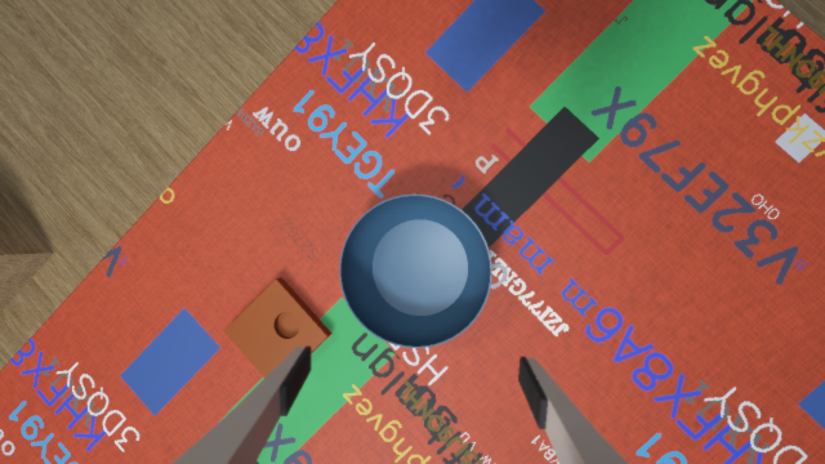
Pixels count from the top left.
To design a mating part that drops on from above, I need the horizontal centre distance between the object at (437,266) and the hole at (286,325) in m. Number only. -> 0.120
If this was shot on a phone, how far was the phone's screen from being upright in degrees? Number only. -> 83
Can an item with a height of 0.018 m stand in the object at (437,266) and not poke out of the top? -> Yes.
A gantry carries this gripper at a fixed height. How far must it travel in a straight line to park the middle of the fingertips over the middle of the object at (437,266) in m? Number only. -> 0.031
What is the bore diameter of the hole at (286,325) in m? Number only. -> 0.023
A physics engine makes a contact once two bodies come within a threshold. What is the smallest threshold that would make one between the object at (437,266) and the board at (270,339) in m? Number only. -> 0.040
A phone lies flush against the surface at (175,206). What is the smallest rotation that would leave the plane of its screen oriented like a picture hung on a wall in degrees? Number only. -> 90
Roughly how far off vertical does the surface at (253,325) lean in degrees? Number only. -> 90
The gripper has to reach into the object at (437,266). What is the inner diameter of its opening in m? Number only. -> 0.112
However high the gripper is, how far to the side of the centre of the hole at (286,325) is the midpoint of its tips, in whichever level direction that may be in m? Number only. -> 0.132
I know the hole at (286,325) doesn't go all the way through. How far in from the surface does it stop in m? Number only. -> 0.007
